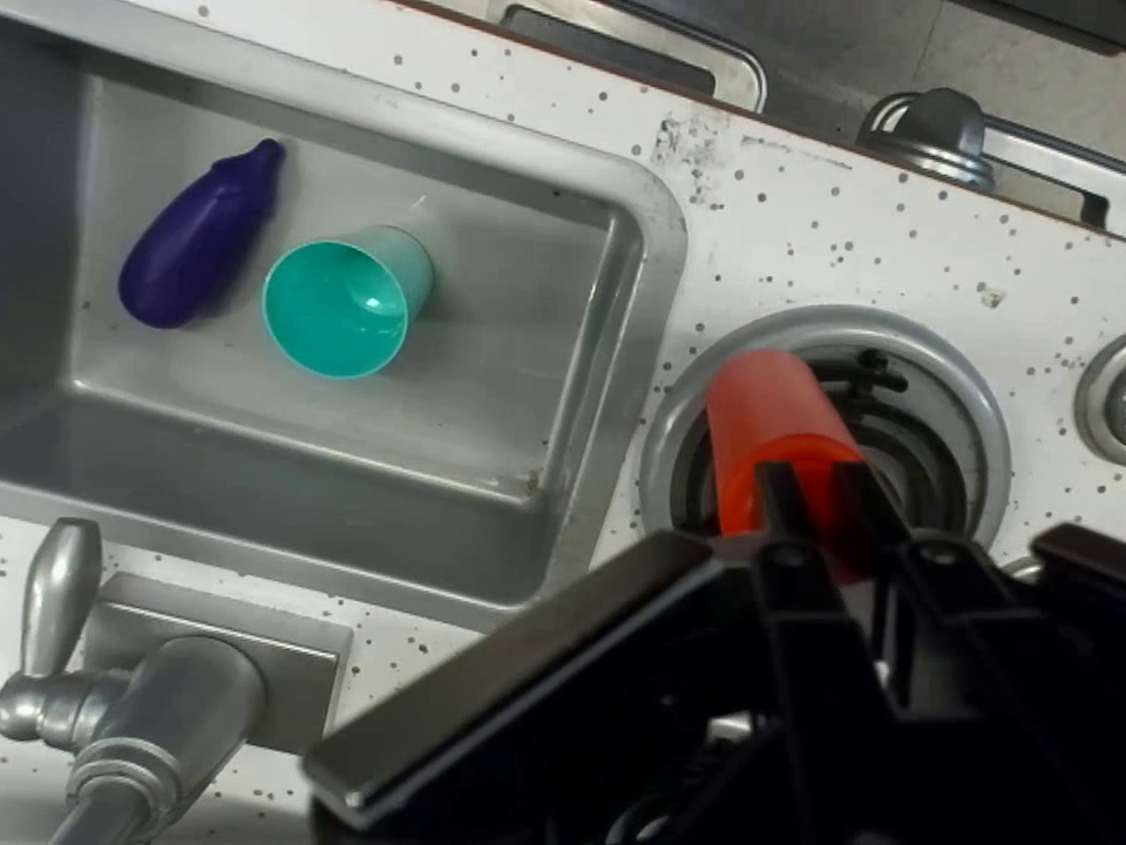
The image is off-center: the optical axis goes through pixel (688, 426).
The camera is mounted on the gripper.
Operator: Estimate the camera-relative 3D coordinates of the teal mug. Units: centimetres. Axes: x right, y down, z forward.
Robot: (-12.8, -4.4, 32.7)
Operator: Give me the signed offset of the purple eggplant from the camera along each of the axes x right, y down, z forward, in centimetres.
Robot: (-18.8, -6.8, 33.5)
